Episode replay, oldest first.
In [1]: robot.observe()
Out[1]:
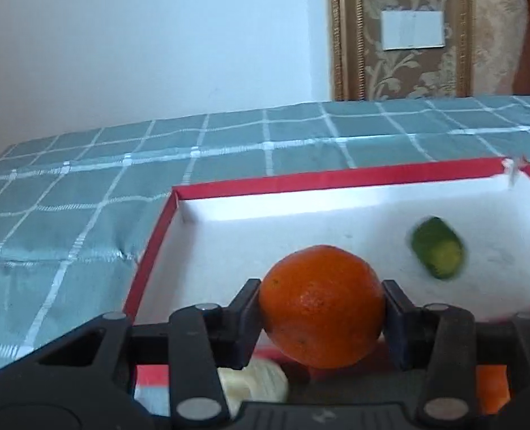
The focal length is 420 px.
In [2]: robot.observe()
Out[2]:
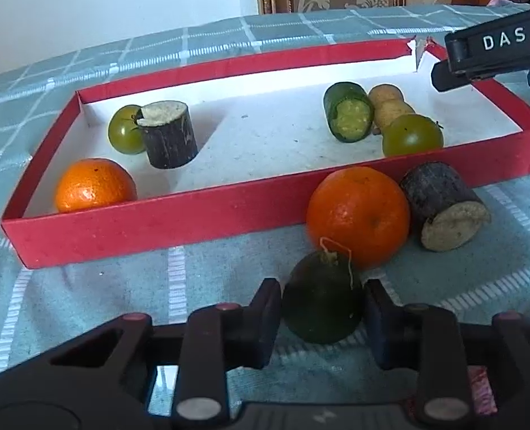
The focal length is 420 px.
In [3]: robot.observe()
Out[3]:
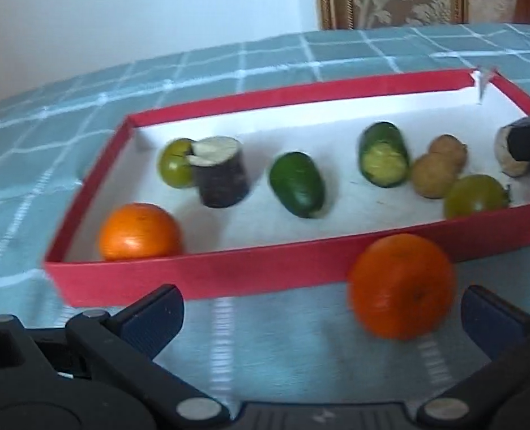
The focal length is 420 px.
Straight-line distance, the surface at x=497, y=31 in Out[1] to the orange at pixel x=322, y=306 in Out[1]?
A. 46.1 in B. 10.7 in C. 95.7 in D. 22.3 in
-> A
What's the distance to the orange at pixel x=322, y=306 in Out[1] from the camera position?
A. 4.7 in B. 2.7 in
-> A
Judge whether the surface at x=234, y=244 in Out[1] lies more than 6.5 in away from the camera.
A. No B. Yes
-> B
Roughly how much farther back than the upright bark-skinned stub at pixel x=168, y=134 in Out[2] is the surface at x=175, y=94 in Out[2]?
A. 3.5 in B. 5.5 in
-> A
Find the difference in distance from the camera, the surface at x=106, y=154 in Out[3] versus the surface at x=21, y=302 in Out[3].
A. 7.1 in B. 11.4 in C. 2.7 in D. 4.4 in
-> C
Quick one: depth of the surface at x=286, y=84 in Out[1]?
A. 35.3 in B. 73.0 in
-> A
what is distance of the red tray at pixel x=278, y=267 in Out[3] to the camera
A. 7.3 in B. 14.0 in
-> A
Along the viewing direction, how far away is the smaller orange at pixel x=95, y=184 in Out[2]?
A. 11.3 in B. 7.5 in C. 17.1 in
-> B
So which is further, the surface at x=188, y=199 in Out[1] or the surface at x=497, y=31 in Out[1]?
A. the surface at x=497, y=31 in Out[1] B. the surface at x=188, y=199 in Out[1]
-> A
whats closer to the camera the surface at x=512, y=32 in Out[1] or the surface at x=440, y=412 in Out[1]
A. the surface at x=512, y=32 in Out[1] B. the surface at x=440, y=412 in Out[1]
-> B
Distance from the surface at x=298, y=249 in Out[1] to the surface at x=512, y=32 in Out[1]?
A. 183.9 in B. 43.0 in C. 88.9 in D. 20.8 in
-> B
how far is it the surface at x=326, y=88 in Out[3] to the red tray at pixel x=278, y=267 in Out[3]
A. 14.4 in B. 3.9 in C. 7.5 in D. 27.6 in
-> C
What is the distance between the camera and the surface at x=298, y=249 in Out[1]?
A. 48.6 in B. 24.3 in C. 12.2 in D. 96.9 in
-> C
